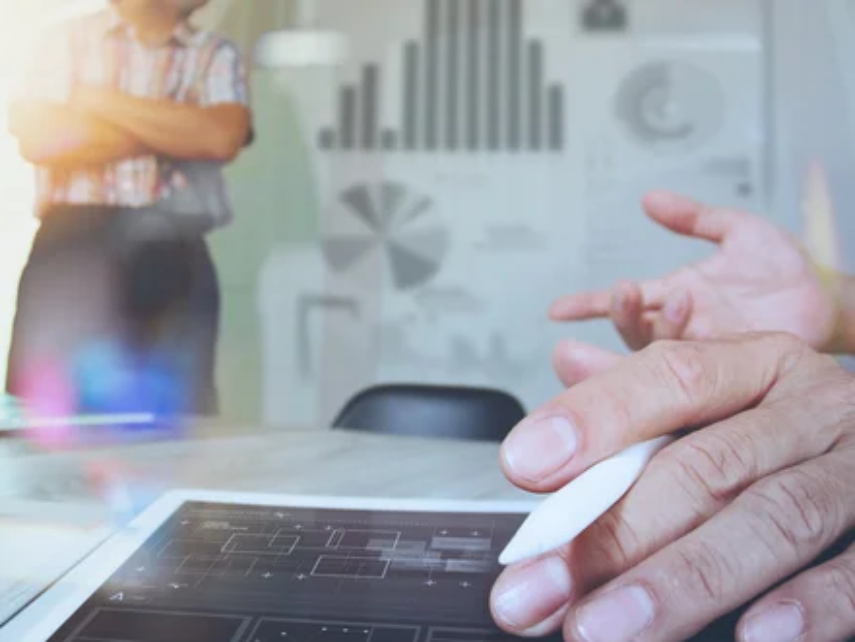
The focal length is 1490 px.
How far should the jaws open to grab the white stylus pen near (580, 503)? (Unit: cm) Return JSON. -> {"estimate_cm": 1.0}
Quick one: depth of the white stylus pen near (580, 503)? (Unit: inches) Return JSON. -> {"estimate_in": 13.5}
